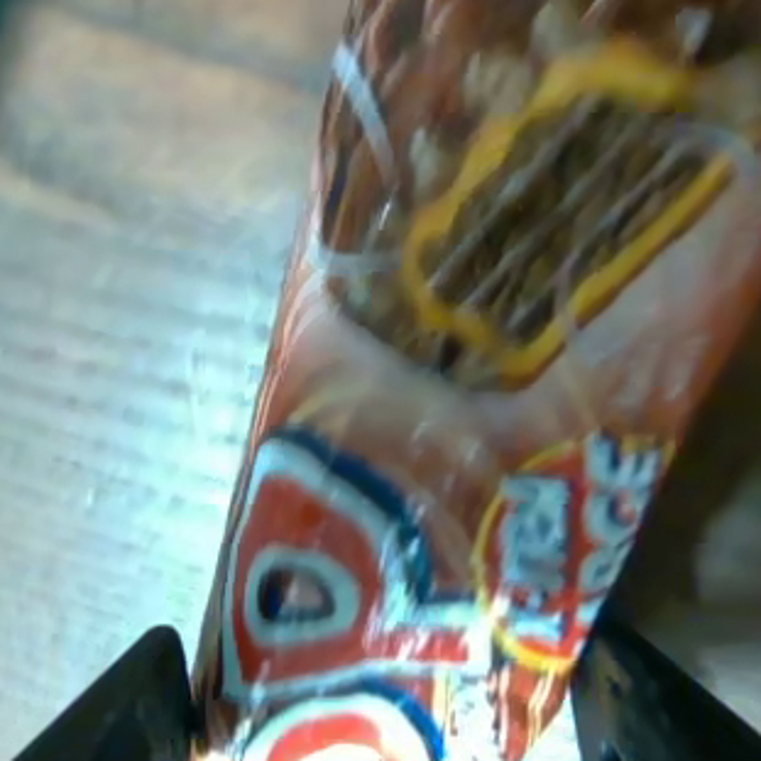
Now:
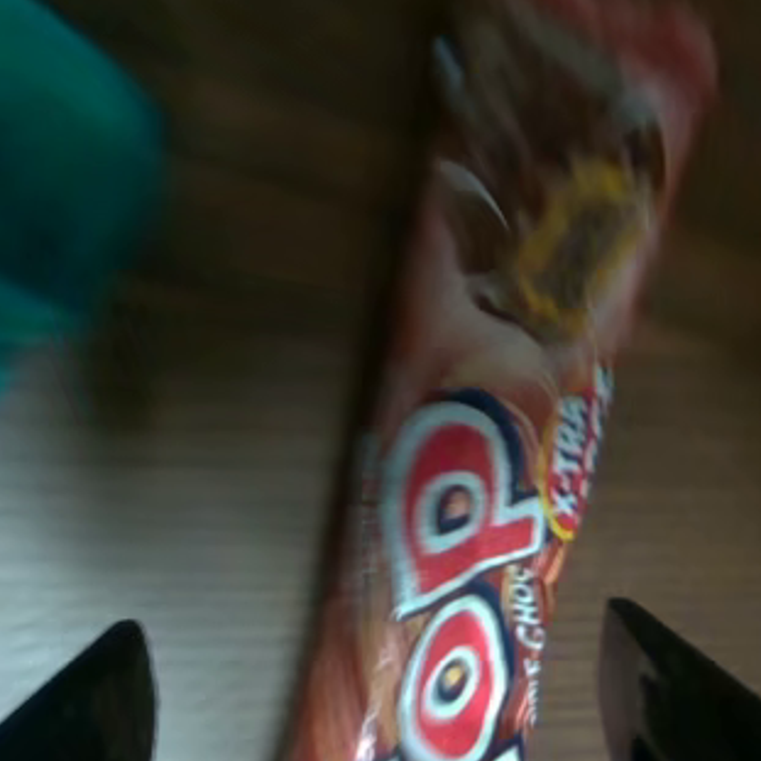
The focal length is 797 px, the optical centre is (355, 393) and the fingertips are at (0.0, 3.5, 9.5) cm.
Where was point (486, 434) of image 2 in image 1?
[345, 503]
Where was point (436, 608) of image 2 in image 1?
[282, 707]
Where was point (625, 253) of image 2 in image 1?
[676, 221]
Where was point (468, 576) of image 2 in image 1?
[342, 677]
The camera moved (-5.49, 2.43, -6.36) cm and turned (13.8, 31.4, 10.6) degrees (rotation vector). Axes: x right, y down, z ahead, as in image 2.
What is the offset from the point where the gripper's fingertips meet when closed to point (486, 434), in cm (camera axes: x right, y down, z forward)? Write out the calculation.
In image 1: (345, 503)
Lens distortion: small
Without the rotation = (345, 503) rotated by (-13.8, -31.4, -10.6) degrees = (-115, 801)
Shift in x = -115 − 486 = -601 px
Pixels from centre = -115 − 355 = -470 px
Depth = (focal length × move right − pixels from centre × move ahead) / shift = (797 × (-5.49) − (-470) × (-6.36)) / (-601) = (-4375.53 − 2989.2) / (-601) = -7364.73 / (-601) = 12.3 cm
Right of the camera = (x − centre x) × depth / focal length = (486 − 355) × 12.3 / 797 = 2.0 cm
Down from the camera = (y − centre y) × depth / focal length = (434 − 393) × 12.3 / 797 = 0.6 cm
From the fingertips = (right, down, depth) − fingertips = (2.0, 0.6, 12.3) − (0.0, 3.5, 9.5) = (2.0, -2.9, 2.8) cm
Between the fingers? no
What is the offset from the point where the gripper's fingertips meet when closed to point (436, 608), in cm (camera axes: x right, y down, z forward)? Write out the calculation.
In image 1: (282, 707)
Lens distortion: small
Without the rotation = (282, 707) rotated by (-13.8, -31.4, -10.6) degrees = (-179, 1137)
Shift in x = -179 − 436 = -615 px
Pixels from centre = -179 − 355 = -534 px
Depth = (focal length × move right − pixels from centre × move ahead) / shift = (797 × (-5.49) − (-534) × (-6.36)) / (-615) = (-4375.53 − 3396.24) / (-615) = -7771.77 / (-615) = 12.6 cm
Right of the camera = (x − centre x) × depth / focal length = (436 − 355) × 12.6 / 797 = 1.3 cm
Down from the camera = (y − centre y) × depth / focal length = (608 − 393) × 12.6 / 797 = 3.4 cm
From the fingertips = (right, down, depth) − fingertips = (1.3, 3.4, 12.6) − (0.0, 3.5, 9.5) = (1.3, -0.1, 3.1) cm
Between the fingers? no
